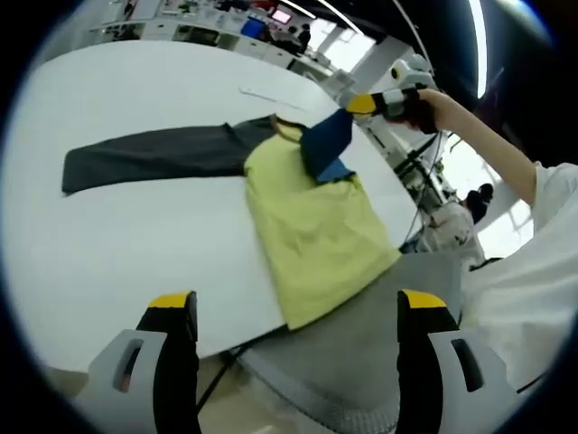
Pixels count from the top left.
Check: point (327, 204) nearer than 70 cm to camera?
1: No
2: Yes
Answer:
2: Yes
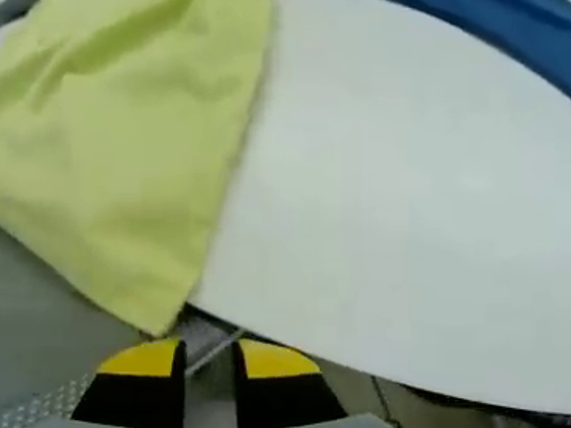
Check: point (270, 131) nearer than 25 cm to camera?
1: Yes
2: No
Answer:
1: Yes
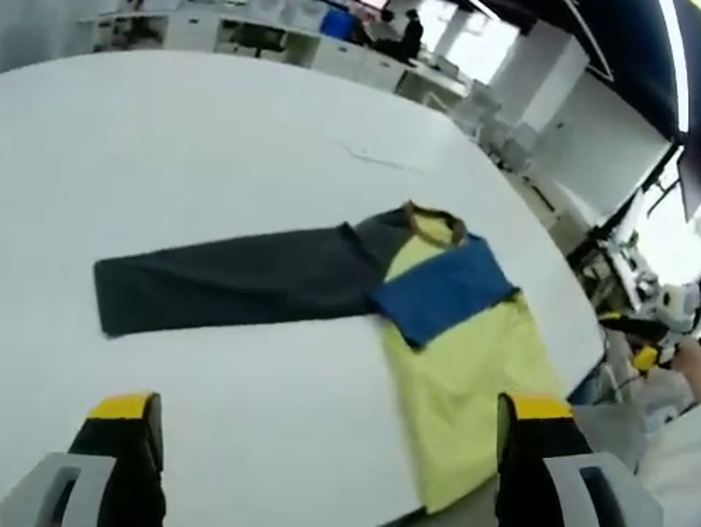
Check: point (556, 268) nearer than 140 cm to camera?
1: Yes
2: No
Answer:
1: Yes
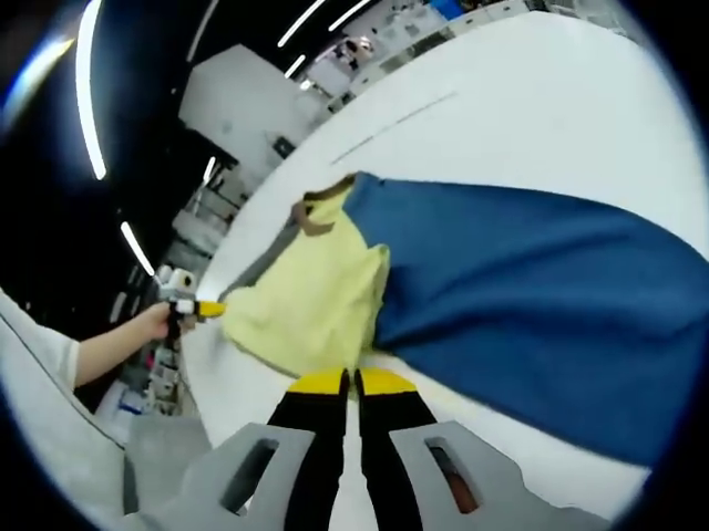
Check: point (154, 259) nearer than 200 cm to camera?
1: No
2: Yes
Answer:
1: No
